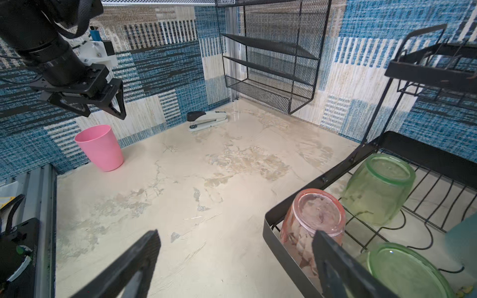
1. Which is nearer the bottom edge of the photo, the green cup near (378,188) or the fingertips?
the fingertips
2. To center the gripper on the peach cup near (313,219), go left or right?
right
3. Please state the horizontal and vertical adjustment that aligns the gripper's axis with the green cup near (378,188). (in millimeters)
221 millimeters right, 81 millimeters down
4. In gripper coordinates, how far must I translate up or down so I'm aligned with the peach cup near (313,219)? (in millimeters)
81 millimeters down
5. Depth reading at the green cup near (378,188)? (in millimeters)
260 millimeters
